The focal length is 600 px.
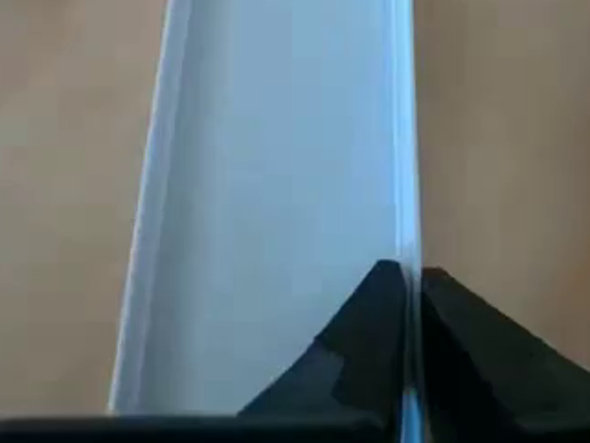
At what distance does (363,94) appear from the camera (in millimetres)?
140

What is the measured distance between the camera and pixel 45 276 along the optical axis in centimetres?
13.8

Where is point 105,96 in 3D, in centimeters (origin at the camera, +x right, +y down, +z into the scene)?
(-4.6, -3.1, 15.0)

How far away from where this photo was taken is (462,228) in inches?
5.66

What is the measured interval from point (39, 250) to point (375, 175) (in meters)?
0.077

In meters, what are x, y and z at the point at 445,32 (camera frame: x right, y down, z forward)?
(0.042, -0.052, 0.158)

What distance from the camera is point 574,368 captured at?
0.066 meters

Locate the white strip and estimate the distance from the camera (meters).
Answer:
[403, 227], 0.131 meters

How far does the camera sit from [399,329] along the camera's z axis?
0.262 ft

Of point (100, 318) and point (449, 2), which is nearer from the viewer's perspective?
point (100, 318)

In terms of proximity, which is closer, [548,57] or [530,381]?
[530,381]

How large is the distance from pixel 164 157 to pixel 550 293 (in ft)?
0.317

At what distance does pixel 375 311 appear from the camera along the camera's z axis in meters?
0.084

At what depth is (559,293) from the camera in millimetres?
140

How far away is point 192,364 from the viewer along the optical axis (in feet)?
0.417

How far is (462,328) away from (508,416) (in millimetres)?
20

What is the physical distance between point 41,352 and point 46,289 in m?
0.013
